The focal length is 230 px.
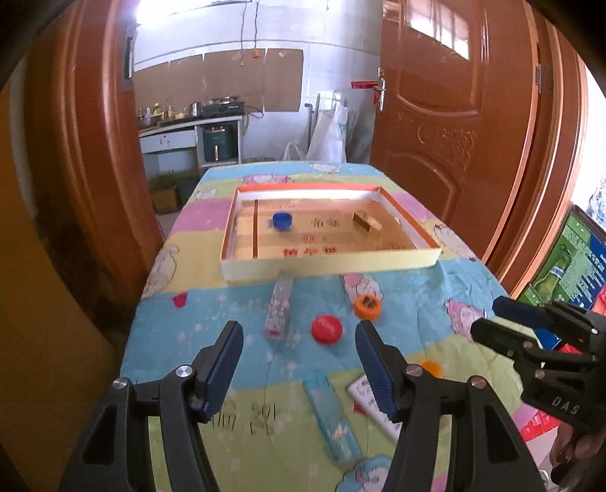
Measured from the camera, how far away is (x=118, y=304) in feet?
0.657

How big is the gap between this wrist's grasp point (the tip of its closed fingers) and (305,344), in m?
0.095

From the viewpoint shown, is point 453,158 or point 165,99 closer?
point 453,158

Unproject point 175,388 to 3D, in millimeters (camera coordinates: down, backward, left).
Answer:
(42, -62, 42)

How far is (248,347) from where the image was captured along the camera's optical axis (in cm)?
20.7

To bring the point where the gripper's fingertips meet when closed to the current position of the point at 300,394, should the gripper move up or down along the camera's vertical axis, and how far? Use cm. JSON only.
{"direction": "down", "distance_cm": 7.5}

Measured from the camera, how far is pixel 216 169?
0.626 m

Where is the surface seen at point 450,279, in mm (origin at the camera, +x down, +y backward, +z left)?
(22, -292, -221)

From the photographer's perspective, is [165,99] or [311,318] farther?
[165,99]

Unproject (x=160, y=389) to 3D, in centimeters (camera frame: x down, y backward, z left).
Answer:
(4.3, -6.1, 4.8)

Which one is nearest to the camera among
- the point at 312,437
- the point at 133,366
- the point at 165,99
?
the point at 312,437

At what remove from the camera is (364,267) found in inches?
11.38

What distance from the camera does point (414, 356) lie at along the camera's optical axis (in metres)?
0.201

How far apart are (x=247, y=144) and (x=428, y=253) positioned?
2046 millimetres

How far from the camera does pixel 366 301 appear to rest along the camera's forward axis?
0.800 feet

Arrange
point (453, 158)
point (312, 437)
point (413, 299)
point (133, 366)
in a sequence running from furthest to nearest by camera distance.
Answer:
1. point (453, 158)
2. point (413, 299)
3. point (133, 366)
4. point (312, 437)

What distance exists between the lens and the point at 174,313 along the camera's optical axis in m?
0.226

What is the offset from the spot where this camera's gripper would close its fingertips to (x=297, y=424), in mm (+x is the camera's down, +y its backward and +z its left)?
(93, -23, 2)

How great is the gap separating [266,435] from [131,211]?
0.956 ft

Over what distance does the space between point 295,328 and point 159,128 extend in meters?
1.787

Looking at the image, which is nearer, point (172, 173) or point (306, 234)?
point (306, 234)

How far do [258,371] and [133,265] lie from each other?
210 mm

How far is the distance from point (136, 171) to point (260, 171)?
1.329ft

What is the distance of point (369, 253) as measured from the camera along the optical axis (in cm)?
27.4

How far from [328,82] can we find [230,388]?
2.400 meters

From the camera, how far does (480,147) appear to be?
1.547 feet

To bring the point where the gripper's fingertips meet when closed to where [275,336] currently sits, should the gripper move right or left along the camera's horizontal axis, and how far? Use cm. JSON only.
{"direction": "left", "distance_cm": 2.3}
